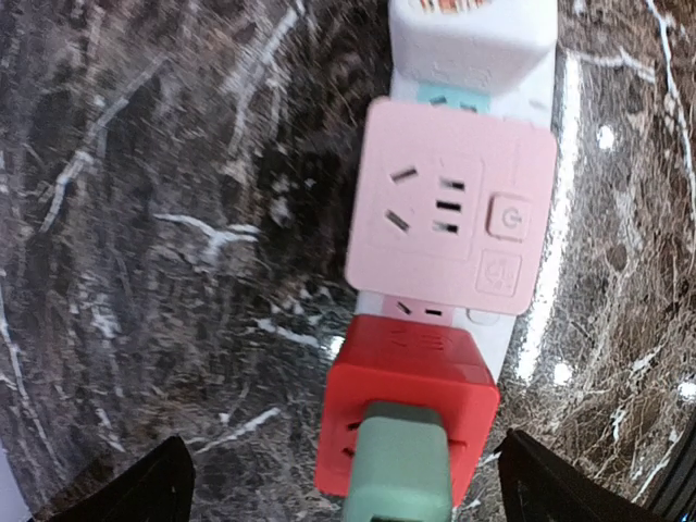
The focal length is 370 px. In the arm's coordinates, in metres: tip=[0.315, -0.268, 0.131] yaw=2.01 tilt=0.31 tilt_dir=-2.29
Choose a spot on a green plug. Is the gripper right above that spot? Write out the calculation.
Green plug: at (399, 479)
Going straight down, the gripper lands at: (348, 460)
Error right in the picture ≈ 0.014 m
Error up in the picture ≈ 0.003 m
Picture right, in the arm's axes = (cos(yaw), sin(yaw)) = (cos(2.01), sin(2.01)) = (-0.425, 0.905)
Picture up, in the arm's axes = (-sin(yaw), cos(yaw)) = (-0.905, -0.425)
Move = error right * picture right + error up * picture up = 0.014 * (-0.425, 0.905) + 0.003 * (-0.905, -0.425) = (-0.009, 0.011) m
Target = tip + move = (0.315, -0.268) + (-0.009, 0.011) = (0.306, -0.257) m
Length of the move = sqrt((-0.009)^2 + 0.011^2) = 0.014 m
Lined up (within 0.02 m)? 0.014 < 0.02, so yes
